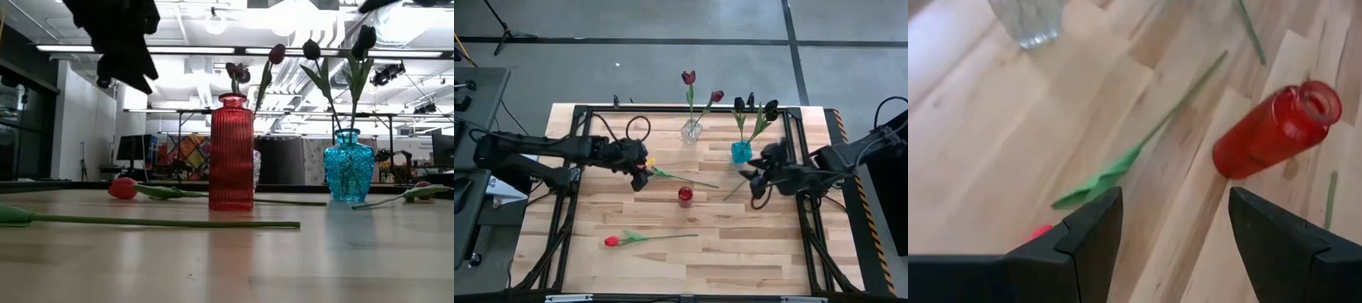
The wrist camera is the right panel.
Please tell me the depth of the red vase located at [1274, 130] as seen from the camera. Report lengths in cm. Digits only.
20.6
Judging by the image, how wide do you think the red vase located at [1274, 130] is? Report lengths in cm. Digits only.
5.1
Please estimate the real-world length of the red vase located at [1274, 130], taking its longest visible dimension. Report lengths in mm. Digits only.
133
